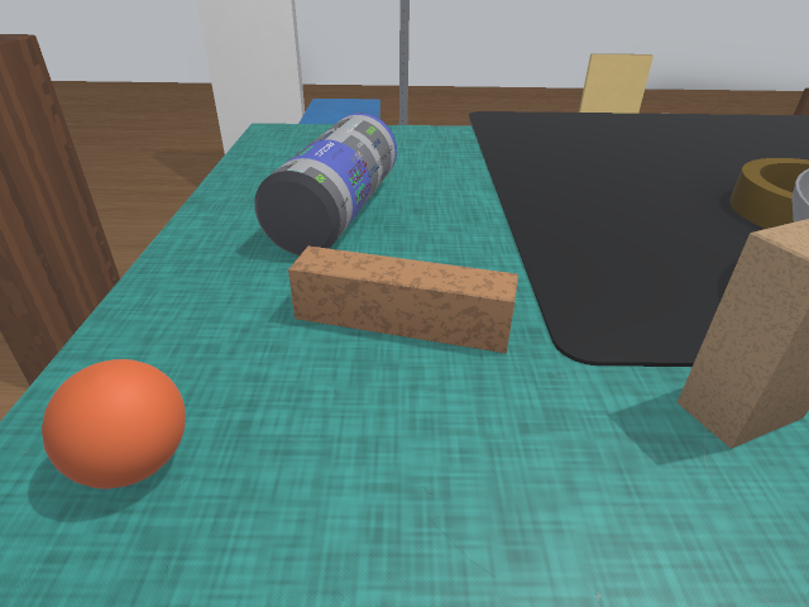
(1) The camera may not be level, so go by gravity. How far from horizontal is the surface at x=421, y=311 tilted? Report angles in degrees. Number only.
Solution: 90
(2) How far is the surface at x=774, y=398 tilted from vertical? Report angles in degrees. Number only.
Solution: 0
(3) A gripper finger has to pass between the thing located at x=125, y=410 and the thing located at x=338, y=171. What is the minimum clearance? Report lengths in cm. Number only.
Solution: 13.3
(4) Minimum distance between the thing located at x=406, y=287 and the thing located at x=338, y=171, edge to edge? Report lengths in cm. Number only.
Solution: 3.4
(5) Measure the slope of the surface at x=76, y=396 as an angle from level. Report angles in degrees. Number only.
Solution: 23
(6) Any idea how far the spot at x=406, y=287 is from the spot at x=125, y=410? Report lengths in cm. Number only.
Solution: 12.2
